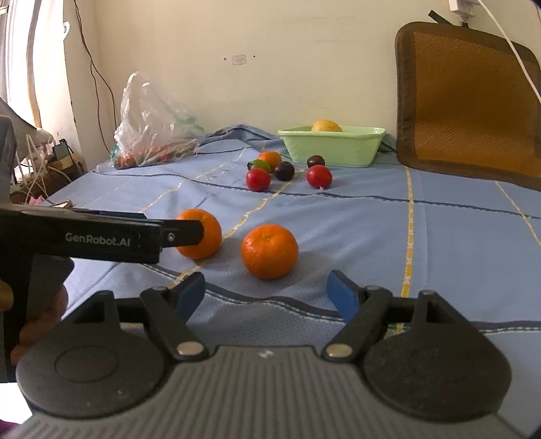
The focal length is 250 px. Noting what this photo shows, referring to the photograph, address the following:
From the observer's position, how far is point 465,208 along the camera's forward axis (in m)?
0.210

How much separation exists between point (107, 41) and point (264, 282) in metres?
0.934

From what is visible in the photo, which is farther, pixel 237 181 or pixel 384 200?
pixel 237 181

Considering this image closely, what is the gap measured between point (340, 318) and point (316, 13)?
53.5 centimetres

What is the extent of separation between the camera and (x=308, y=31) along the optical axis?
1.321 ft

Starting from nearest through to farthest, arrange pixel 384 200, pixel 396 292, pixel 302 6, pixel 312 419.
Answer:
pixel 312 419 → pixel 396 292 → pixel 384 200 → pixel 302 6

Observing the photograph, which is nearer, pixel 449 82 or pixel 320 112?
pixel 449 82

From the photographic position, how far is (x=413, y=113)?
0.389 meters

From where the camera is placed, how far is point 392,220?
21.2 cm

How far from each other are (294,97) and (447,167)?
0.338 m

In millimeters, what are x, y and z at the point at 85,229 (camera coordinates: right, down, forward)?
(-87, 4, 100)

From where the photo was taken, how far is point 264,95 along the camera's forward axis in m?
0.517

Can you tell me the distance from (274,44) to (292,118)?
0.174m

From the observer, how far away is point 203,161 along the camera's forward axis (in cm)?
48.0

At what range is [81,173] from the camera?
2.232 ft

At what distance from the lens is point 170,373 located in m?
0.048

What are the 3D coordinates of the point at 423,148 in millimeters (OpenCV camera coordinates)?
(296, -135, 395)

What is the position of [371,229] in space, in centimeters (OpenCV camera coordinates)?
(9.1, 0.8, 20.4)

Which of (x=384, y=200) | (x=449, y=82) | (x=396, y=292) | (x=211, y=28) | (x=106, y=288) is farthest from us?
(x=211, y=28)

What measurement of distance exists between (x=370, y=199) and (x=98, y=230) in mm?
245

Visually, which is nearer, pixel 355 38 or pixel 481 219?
pixel 481 219

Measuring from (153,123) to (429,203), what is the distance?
558mm

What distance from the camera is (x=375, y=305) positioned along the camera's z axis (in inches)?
3.12
